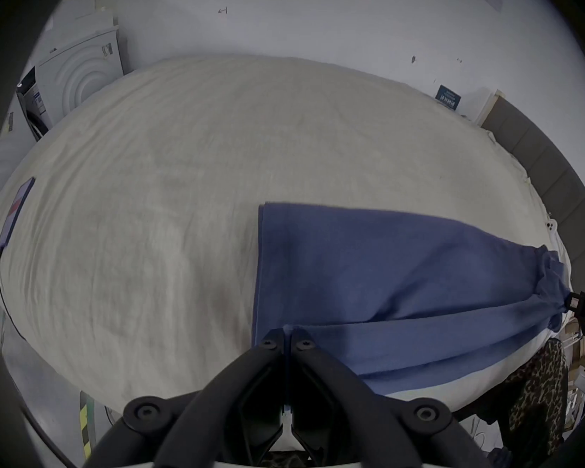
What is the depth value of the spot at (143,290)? ~0.119 m.
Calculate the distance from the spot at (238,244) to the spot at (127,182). ~0.159 m.
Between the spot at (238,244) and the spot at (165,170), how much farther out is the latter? ~0.033 m.
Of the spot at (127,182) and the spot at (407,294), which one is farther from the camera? The spot at (127,182).
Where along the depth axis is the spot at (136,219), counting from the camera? ~0.148 m.
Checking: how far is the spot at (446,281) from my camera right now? ~0.149 m.
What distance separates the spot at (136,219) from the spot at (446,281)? ~0.296 m.
